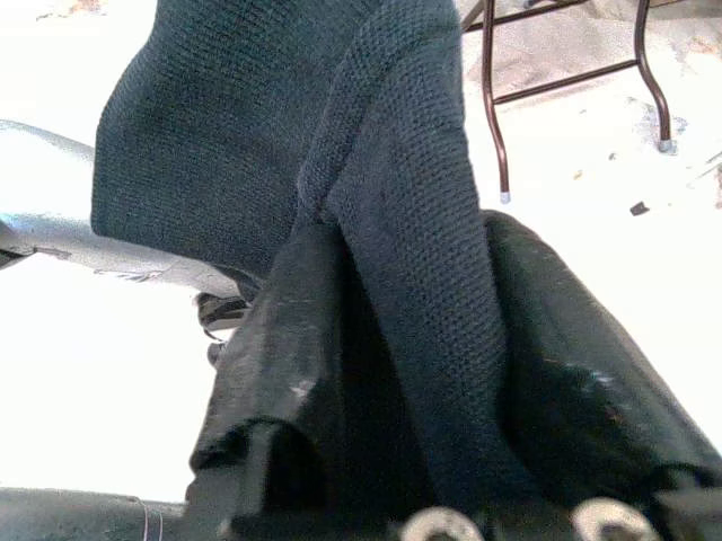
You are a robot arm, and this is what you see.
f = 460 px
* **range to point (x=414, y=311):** 0.065 m.
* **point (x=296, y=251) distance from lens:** 0.079 m.
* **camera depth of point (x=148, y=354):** 0.836 m.
